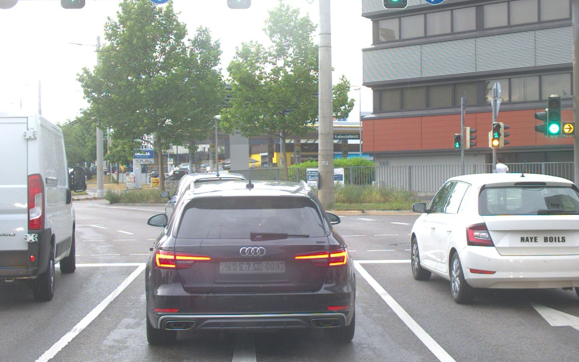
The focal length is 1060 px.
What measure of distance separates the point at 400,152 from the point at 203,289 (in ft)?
173

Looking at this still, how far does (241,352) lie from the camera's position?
8.18 metres

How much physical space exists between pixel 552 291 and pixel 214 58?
142 ft

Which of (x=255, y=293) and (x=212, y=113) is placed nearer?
(x=255, y=293)

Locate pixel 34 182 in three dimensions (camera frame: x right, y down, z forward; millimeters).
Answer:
(-2739, 19, 11365)

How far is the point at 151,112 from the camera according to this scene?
52.5m

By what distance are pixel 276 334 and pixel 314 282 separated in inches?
19.2

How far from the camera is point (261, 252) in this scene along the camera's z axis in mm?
8094

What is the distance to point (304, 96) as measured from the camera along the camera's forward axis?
1819 inches

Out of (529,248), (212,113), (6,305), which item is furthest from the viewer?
(212,113)

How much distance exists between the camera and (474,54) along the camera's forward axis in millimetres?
56158

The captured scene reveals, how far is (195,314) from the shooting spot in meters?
8.10

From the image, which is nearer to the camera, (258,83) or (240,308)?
(240,308)

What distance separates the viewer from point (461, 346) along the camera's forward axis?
9035 mm

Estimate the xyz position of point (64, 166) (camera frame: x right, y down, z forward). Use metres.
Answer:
(-2.77, -0.18, 13.02)

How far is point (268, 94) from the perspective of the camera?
4510cm

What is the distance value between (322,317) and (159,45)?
45702 millimetres

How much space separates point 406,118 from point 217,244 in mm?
51891

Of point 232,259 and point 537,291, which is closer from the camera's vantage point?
point 232,259

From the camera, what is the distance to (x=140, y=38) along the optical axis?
2070 inches

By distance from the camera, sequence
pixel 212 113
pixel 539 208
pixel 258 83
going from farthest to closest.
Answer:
pixel 212 113 > pixel 258 83 > pixel 539 208

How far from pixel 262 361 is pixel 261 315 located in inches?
18.5

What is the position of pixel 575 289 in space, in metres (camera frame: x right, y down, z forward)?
(3.02, 1.13, 11.19)
